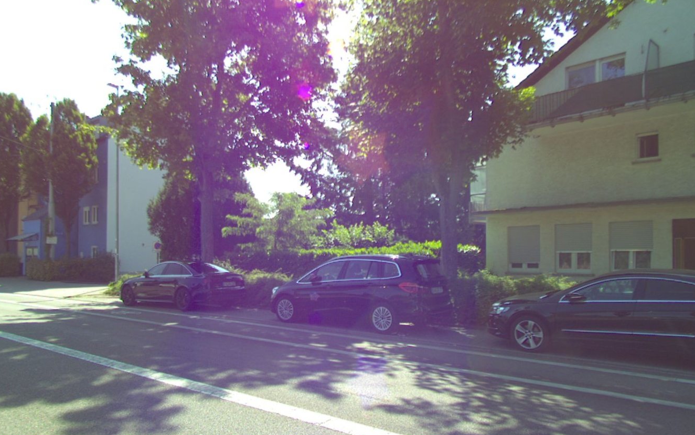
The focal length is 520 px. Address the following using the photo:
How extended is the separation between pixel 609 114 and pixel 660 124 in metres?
1.64

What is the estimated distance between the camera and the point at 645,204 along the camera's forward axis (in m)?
16.6

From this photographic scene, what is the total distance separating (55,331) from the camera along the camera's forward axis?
9616 millimetres

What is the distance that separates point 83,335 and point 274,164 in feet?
41.7

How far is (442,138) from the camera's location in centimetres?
1275

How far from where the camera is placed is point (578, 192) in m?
18.9

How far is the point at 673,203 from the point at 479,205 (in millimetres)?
7949

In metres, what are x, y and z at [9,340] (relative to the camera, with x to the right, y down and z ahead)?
(-5.74, 2.02, 8.37)

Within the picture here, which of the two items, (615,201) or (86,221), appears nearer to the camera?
(615,201)

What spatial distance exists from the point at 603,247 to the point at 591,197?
171cm

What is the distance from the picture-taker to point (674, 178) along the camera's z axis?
16.9 meters

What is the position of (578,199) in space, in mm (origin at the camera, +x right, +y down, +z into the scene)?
(7946, -570, 18881)

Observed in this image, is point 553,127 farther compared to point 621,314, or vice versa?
point 553,127

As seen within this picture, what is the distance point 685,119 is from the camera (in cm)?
1682

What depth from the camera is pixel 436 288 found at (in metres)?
10.9

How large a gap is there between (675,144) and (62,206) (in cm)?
3181

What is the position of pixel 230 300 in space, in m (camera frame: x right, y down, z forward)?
(-3.42, 2.35, 14.92)

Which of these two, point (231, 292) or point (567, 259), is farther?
point (567, 259)

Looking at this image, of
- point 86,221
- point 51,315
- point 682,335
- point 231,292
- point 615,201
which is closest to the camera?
point 682,335

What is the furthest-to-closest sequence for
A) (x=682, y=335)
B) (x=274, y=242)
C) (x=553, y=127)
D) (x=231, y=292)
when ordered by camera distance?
1. (x=274, y=242)
2. (x=553, y=127)
3. (x=231, y=292)
4. (x=682, y=335)

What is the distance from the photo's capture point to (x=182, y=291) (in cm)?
1477

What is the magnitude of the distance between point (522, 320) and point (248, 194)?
19.3 meters

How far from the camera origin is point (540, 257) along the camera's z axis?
1970 cm
